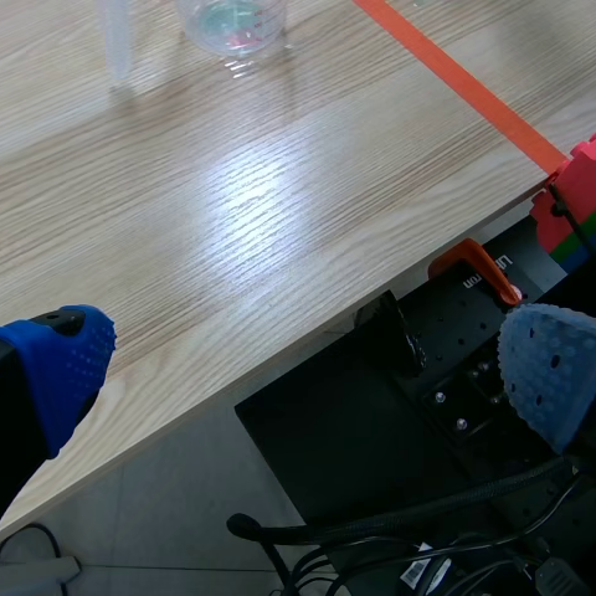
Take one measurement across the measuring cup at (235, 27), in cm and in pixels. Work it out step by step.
True span ≈ 6.7 cm
Endpoints: (184, 27), (282, 27)
Span in the image = 282 - 184 = 98 px
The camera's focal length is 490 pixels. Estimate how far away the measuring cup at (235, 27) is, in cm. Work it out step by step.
Depth = focal length · true span / span in the image = 490 · 6.7 / 98 = 33.5 cm
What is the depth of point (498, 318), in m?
0.487
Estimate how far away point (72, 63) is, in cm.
33.5
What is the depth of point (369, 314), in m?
0.523
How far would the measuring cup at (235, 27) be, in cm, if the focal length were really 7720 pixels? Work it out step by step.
Depth = focal length · true span / span in the image = 7720 · 6.7 / 98 = 527.8 cm
